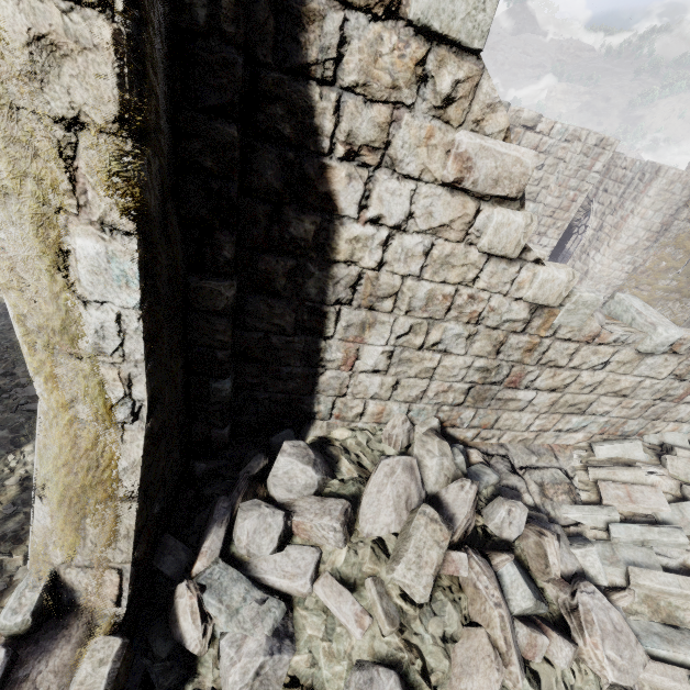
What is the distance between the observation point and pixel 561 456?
17.6 feet

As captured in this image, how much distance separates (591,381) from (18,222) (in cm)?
575

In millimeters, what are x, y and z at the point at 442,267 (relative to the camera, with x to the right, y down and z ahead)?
(923, -732, 3328)

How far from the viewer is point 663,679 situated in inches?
127

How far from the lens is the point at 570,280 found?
352 cm

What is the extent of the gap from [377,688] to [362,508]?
121 cm

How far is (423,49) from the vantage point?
2311 millimetres

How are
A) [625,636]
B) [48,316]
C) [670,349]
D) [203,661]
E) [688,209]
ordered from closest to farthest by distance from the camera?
[48,316], [203,661], [625,636], [670,349], [688,209]

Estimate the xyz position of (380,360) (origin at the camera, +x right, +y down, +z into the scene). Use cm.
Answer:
(40, 18, 394)

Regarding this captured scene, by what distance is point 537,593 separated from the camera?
10.7 feet

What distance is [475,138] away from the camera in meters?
2.64

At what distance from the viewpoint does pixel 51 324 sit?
1769mm

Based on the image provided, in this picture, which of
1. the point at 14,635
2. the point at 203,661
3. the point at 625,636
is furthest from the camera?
the point at 625,636

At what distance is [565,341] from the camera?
13.6 ft

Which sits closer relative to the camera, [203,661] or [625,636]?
[203,661]

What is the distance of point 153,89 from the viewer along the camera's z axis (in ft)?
5.16

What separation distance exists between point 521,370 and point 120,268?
4291mm

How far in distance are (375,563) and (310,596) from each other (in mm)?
570

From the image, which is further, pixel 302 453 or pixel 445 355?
pixel 445 355

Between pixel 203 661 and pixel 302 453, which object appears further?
pixel 302 453

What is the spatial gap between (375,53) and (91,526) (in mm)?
3609

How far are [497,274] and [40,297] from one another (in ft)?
11.4

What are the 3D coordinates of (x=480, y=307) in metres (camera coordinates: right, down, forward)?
(1.42, -0.40, 3.68)
